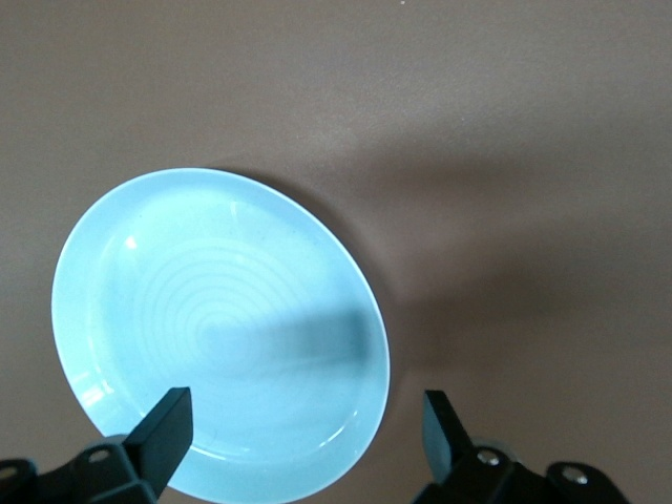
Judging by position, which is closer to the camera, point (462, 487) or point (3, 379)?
point (462, 487)

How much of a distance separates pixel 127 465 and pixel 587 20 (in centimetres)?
20.9

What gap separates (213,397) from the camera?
0.22 m

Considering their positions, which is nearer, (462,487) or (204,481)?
(462,487)

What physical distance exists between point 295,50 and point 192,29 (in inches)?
1.96

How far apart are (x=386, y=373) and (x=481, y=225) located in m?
0.08

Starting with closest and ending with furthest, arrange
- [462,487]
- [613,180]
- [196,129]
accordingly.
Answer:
[462,487]
[613,180]
[196,129]

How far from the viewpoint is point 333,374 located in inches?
8.00

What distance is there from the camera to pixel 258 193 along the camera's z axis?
0.611 feet

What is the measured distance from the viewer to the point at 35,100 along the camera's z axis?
20.7 cm

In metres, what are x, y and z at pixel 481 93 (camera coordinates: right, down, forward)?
(0.058, -0.065, 0.164)

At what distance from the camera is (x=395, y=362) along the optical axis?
0.20 meters

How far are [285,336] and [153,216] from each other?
9.0cm

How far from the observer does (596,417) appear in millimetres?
185

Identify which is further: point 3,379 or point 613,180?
point 3,379

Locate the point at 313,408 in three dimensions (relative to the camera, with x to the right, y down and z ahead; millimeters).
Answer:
(-13, 81, 210)

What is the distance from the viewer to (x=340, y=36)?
170 millimetres

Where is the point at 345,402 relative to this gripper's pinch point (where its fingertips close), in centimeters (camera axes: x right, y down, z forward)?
(1.5, 1.5, 4.1)

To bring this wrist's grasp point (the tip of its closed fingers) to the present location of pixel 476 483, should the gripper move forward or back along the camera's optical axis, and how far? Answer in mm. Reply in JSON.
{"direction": "back", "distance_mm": 69}

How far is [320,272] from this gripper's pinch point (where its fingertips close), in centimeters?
5.8

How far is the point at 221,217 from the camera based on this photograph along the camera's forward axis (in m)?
0.20

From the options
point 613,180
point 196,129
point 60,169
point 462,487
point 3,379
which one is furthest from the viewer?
point 3,379

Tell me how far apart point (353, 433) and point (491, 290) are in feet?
0.33

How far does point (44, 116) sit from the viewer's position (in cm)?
20.8

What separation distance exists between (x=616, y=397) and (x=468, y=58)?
16.2 cm

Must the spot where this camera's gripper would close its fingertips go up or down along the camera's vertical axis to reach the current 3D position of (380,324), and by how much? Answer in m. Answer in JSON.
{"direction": "up", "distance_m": 0.027}

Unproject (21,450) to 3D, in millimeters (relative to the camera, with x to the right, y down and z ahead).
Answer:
(-213, 132, 270)
